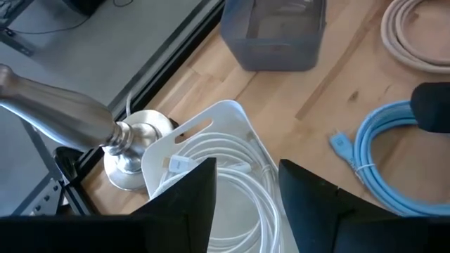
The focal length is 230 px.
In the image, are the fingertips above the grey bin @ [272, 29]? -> no
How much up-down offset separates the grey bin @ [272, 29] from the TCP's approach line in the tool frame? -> up by 8.3 cm
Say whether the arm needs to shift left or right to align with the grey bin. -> right
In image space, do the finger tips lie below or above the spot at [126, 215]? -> above
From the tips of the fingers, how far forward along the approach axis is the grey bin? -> 32.7 cm
